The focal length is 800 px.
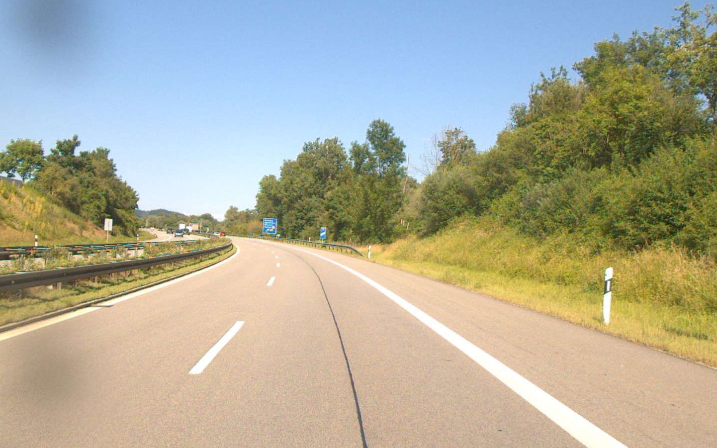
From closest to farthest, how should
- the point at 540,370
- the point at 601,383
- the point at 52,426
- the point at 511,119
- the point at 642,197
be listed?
the point at 52,426
the point at 601,383
the point at 540,370
the point at 642,197
the point at 511,119

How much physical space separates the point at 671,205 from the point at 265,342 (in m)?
16.5

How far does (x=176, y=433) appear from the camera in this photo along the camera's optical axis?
6.36m

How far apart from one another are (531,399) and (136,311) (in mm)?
11226

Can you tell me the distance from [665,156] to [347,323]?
17.3 m

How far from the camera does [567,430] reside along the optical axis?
6.55 metres

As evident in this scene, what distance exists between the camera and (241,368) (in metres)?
9.70

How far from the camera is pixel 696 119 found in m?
34.9

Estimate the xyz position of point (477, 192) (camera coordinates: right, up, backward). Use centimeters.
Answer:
(843, 211, -5735)

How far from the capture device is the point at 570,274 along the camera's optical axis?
1110 inches

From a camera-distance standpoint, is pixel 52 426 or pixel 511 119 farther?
pixel 511 119

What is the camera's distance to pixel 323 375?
355 inches

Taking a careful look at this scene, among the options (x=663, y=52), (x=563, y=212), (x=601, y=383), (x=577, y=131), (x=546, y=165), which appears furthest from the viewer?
(x=546, y=165)

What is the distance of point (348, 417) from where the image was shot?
6.82 meters

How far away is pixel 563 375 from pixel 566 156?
1355 inches

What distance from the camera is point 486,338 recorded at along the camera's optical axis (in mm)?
12340

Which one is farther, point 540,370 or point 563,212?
point 563,212

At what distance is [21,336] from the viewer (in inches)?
496

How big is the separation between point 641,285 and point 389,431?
16.7 meters

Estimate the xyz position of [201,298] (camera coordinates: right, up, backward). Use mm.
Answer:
(-4053, -1836, -20598)

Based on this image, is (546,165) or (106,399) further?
(546,165)

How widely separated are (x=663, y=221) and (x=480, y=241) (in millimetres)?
22409

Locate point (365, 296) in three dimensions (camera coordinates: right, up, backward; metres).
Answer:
(0.18, -1.84, -21.32)
